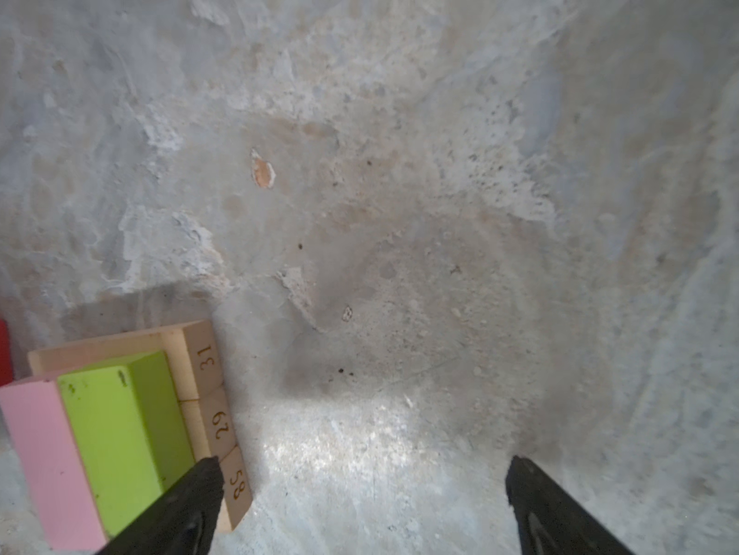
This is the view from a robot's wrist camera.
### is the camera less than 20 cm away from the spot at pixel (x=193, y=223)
yes

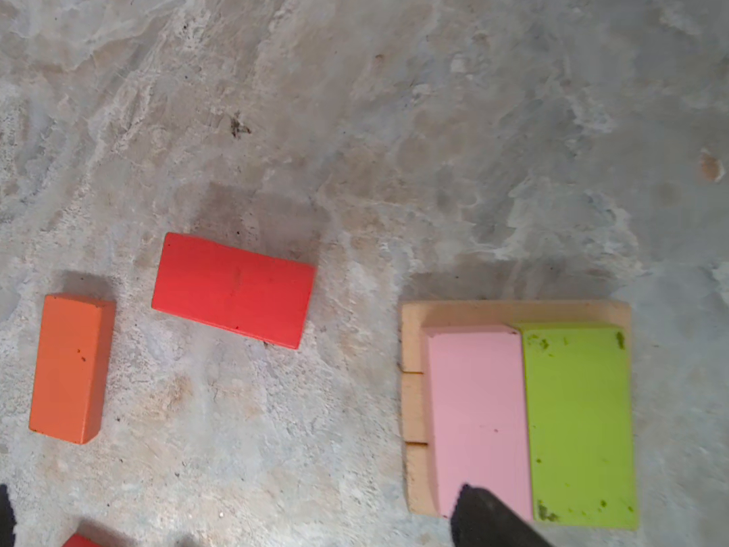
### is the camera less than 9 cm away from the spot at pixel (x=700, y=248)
no

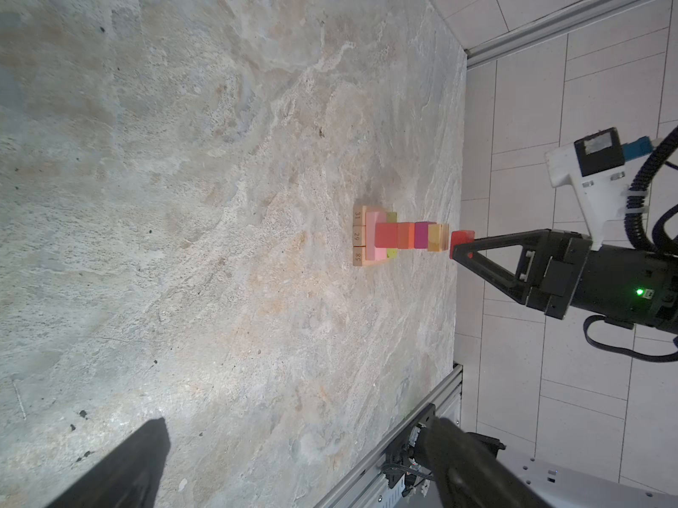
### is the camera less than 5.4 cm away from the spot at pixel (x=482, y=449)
no

